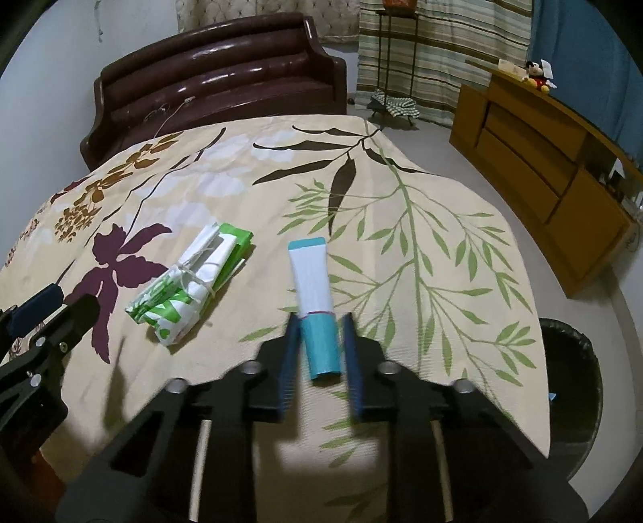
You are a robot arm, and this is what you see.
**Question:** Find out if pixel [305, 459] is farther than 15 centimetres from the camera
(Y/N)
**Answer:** N.

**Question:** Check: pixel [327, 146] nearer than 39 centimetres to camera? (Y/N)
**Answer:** Y.

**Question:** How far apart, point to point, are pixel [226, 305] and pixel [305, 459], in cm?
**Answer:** 9.3

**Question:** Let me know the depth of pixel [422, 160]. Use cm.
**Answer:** 133.5

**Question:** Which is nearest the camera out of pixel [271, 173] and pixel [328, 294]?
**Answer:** pixel [328, 294]

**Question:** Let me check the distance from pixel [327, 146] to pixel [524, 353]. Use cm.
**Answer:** 27.8

